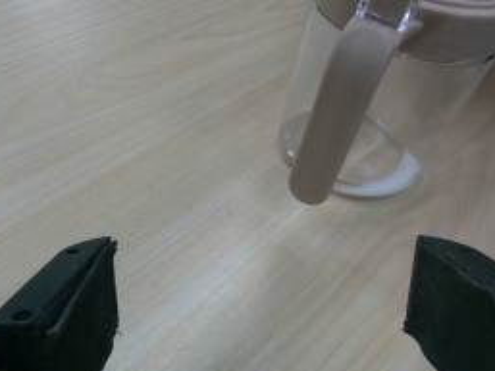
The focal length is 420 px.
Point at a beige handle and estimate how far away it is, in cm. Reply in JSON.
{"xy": [368, 43], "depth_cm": 12.7}
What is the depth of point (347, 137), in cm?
14.7
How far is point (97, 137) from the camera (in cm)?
21.6
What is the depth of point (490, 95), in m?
0.290
